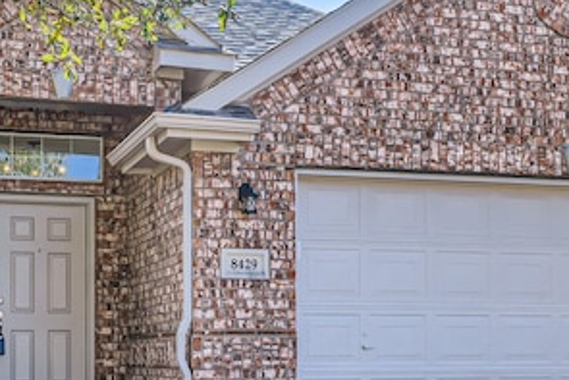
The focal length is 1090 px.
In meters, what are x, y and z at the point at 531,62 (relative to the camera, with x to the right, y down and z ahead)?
(2.31, -1.18, 10.58)

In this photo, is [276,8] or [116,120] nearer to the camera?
[116,120]

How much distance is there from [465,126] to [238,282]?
8.58ft

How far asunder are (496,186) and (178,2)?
5422 millimetres

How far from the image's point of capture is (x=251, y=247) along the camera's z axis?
960cm

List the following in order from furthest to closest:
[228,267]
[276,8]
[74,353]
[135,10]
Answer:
[276,8] → [74,353] → [228,267] → [135,10]

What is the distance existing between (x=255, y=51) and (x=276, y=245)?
263 cm

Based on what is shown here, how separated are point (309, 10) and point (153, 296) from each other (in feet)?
16.9

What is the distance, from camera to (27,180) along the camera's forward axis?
1123cm

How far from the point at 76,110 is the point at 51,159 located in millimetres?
583

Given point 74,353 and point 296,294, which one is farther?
point 74,353

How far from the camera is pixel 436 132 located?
10214 millimetres

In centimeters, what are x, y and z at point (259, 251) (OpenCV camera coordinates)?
(-22, 55, 962)

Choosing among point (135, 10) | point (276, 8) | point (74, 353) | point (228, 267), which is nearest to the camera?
point (135, 10)

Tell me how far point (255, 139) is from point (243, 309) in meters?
1.51

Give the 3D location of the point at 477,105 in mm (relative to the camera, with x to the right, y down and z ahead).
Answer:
(1781, -778, 10375)

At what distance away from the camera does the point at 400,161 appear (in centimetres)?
1009

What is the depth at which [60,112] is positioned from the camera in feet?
37.1

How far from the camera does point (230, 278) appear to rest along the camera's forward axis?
31.2 ft

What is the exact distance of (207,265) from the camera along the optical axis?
9.44 m

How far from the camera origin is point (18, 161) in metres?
11.2

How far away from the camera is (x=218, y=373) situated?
369 inches

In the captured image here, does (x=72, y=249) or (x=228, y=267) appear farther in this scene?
(x=72, y=249)
